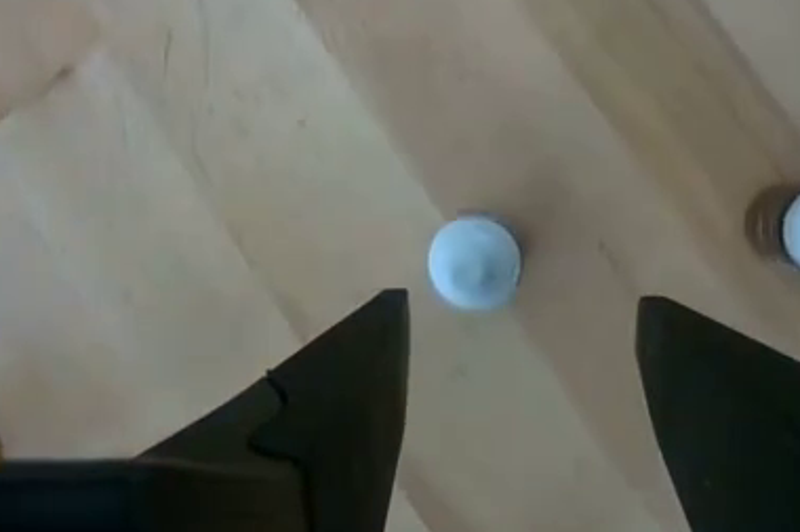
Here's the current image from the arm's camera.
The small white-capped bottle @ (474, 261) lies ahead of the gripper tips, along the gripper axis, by 1.3 cm.
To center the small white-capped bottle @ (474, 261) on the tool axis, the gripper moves 0.8 cm to the left and 0.5 cm up.
